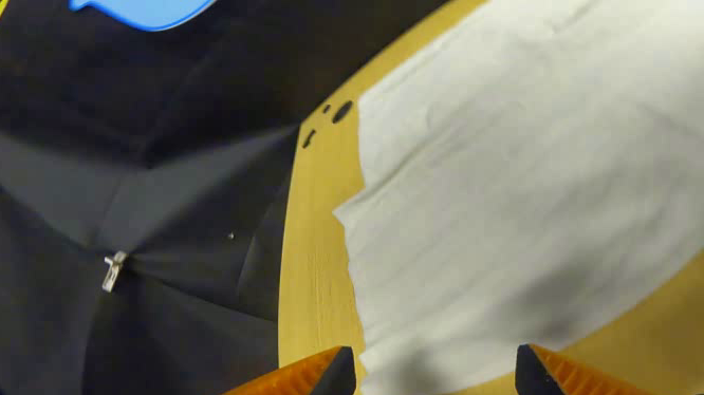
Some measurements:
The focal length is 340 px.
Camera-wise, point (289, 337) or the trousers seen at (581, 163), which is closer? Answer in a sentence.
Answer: Between point (289, 337) and the trousers seen at (581, 163), the one closer to the camera is the trousers seen at (581, 163).
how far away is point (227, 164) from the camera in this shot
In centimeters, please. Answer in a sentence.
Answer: Point (227, 164) appears at a camera distance of 70.3 cm.
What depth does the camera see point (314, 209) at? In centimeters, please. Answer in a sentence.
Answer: From where the picture was taken, point (314, 209) is about 44.5 cm away.
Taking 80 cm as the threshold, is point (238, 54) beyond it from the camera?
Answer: no
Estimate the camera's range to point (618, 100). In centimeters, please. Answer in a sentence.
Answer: Seen from the camera, point (618, 100) lies at a depth of 17.7 cm.
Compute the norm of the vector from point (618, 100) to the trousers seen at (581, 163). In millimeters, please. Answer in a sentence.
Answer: The vector from point (618, 100) to the trousers seen at (581, 163) has a length of 67 mm.
